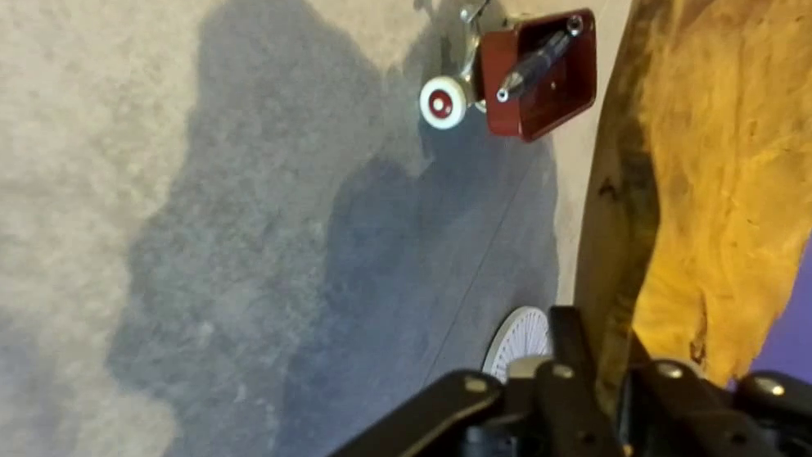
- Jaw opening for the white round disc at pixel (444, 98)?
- 2.1 centimetres or so.
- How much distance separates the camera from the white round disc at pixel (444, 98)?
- That's 25.0 centimetres.
